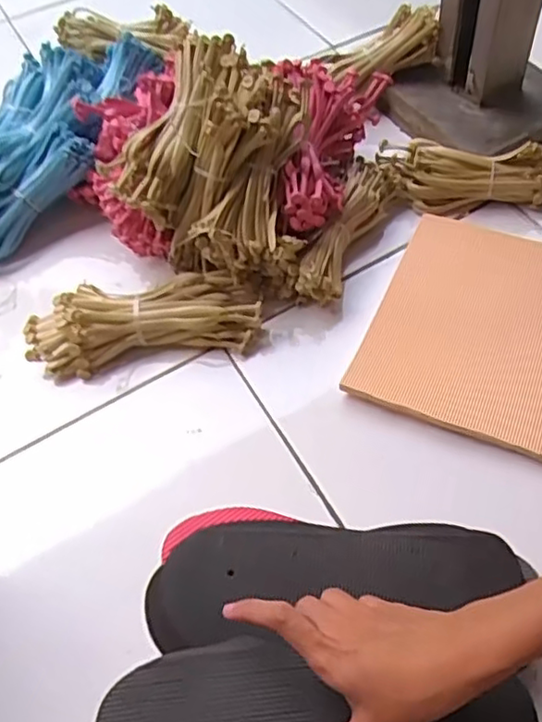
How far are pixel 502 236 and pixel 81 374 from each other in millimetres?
483

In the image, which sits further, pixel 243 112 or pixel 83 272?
pixel 83 272

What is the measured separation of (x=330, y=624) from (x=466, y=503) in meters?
0.239

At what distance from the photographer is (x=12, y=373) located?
69.6 centimetres

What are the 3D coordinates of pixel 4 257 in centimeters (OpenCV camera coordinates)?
(-30.2, -12.0, 76.5)

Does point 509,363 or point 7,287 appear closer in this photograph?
point 509,363

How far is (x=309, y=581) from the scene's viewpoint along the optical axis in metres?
0.463

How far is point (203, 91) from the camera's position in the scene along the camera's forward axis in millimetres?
633

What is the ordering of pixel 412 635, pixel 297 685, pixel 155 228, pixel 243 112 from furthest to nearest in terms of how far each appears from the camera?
pixel 155 228 > pixel 243 112 > pixel 297 685 > pixel 412 635

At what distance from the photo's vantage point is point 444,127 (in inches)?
29.69

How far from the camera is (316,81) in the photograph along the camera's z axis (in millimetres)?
698

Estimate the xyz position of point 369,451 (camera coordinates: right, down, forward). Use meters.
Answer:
(0.095, 0.085, 0.591)

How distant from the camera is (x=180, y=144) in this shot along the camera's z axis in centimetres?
63.3

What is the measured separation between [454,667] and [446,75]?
0.711 m

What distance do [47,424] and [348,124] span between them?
1.523 ft

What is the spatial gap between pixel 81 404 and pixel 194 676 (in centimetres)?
34.2

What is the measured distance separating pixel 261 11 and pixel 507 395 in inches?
32.33

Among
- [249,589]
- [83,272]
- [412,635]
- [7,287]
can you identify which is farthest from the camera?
[83,272]

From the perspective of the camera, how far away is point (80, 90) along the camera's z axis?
0.767 metres

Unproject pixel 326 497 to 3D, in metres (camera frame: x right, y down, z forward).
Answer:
(0.054, 0.128, 0.594)

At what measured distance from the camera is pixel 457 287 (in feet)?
2.180

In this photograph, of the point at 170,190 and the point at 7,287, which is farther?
the point at 7,287

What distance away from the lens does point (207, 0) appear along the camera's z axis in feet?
3.711
